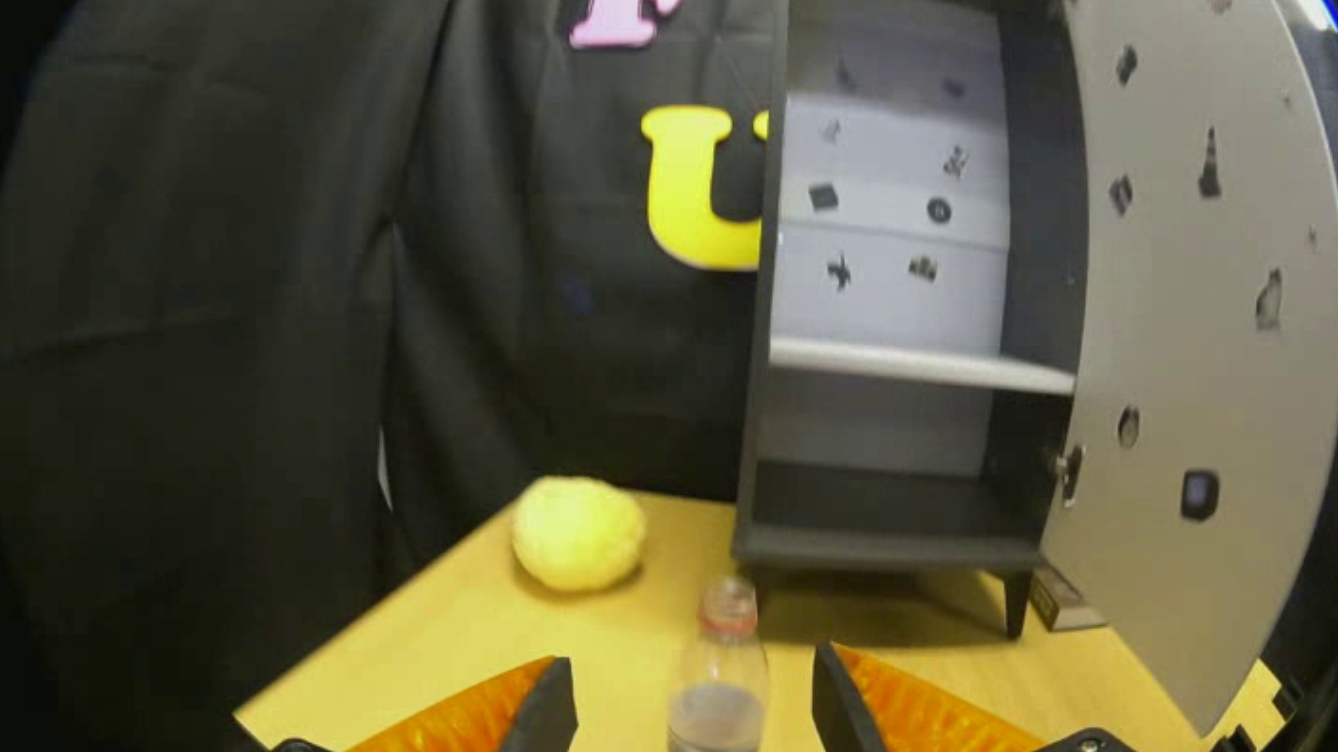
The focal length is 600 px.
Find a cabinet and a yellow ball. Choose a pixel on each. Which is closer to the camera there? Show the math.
Cabinet: pixel (896, 247), depth: about 79.2 cm
Yellow ball: pixel (579, 534), depth: about 64.1 cm
Comparison: 64.1 < 79.2
Answer: yellow ball
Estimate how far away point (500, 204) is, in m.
1.09
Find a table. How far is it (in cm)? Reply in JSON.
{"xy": [431, 646], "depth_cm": 50.3}
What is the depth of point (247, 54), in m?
0.74
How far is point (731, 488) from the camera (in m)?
1.07
